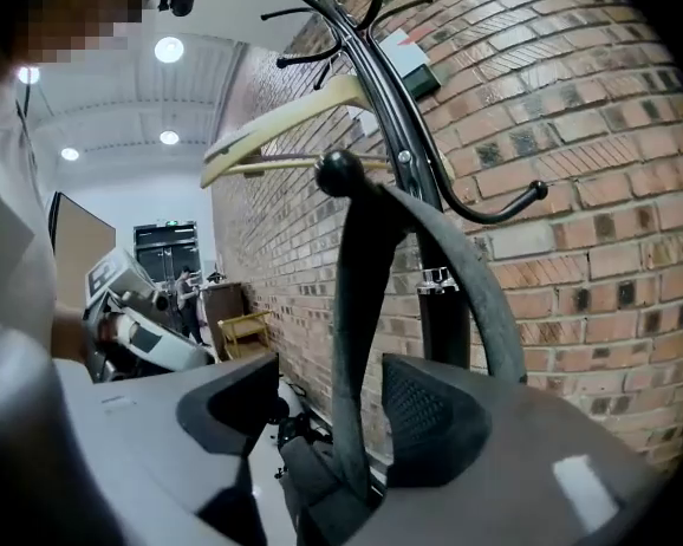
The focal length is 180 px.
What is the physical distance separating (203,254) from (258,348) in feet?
15.44

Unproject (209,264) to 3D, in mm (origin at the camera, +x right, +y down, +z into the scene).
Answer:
(-3932, -252, 4561)

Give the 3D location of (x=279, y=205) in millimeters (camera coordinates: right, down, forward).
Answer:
(-349, -386, 936)

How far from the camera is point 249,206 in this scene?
4.563 ft

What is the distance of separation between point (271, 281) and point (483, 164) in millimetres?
1247

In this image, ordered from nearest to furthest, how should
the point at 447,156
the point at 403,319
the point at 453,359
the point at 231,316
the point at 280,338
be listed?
the point at 453,359 → the point at 447,156 → the point at 403,319 → the point at 280,338 → the point at 231,316

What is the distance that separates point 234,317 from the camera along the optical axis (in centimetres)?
167.1

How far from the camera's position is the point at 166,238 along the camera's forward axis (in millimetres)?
3798

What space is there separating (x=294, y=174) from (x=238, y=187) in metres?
1.38

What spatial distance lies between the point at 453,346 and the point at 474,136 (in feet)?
1.32

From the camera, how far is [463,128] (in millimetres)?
273

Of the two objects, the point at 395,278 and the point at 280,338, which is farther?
the point at 280,338

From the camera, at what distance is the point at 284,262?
0.98 meters

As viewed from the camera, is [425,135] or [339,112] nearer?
[425,135]

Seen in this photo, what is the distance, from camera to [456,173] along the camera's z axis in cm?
31.4

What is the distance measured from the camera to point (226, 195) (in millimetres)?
2349

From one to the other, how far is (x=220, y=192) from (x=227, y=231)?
1.17 metres

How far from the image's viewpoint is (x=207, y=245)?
454.8cm

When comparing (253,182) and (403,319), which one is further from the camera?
(253,182)

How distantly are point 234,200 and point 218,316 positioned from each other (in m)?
1.38

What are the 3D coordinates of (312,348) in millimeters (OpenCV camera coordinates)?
(-149, 395, 889)

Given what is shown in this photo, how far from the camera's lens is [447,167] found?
0.31 metres

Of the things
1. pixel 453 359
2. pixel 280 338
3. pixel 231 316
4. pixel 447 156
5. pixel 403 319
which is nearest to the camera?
pixel 453 359
